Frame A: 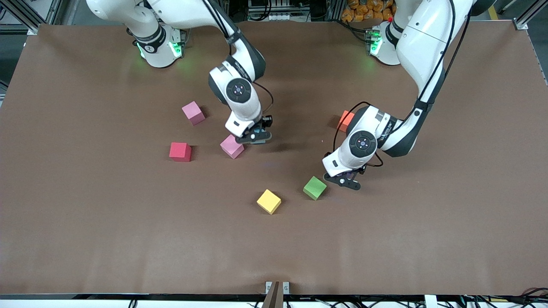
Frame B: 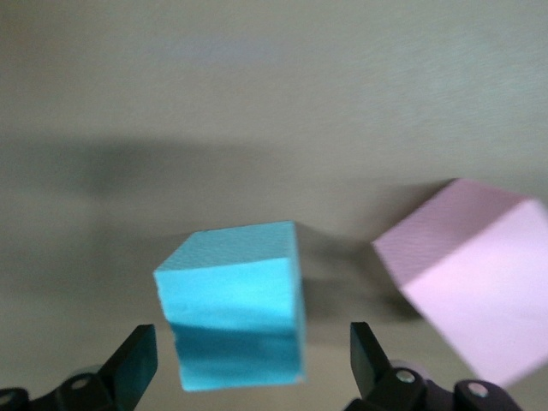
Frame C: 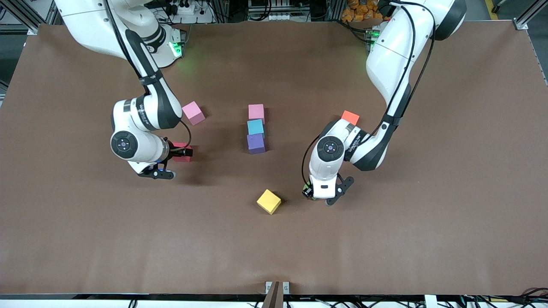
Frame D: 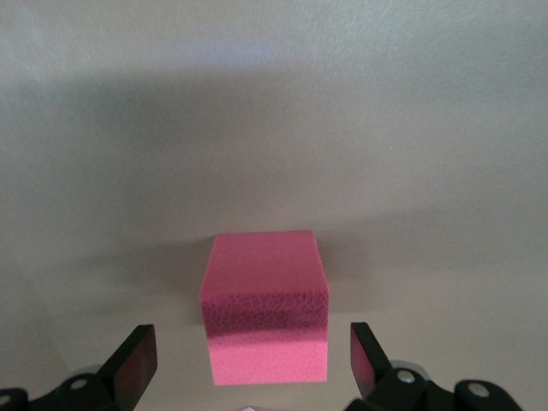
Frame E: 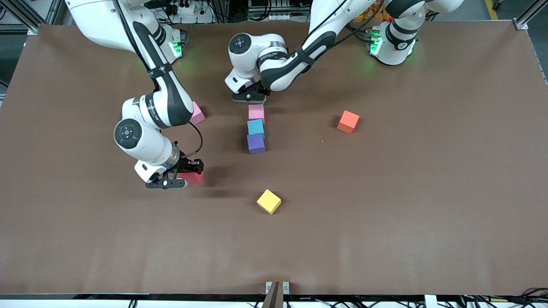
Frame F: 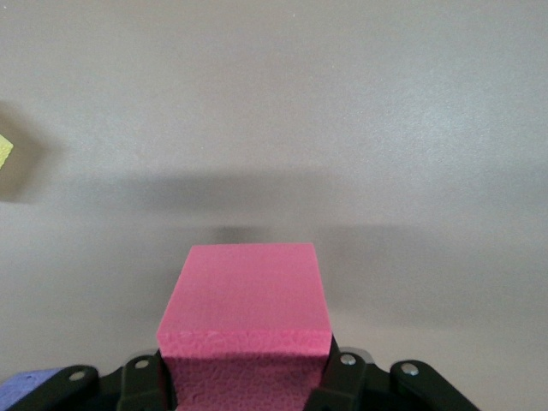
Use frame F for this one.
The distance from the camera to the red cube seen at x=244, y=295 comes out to 123 mm.
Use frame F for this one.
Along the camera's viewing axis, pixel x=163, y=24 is 244 mm out.
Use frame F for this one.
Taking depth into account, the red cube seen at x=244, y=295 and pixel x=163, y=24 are 219 mm apart.
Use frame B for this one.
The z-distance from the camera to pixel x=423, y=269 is 136 mm.
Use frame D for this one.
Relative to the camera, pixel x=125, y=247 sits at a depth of 203 mm.
